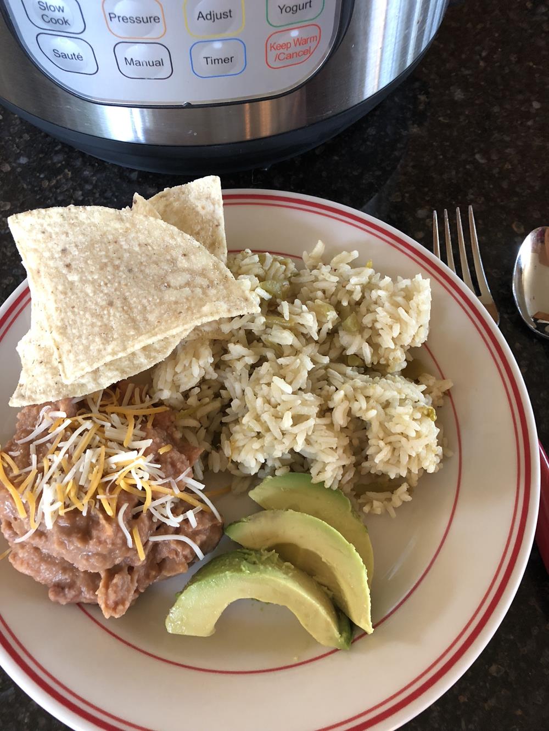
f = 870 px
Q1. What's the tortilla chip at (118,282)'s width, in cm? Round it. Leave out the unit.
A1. 6

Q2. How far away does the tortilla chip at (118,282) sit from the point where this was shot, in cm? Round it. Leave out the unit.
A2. 35

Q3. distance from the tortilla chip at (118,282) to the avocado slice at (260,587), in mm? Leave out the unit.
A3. 131

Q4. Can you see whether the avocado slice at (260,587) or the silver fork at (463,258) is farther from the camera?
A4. silver fork

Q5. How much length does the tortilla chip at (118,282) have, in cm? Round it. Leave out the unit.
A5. 9

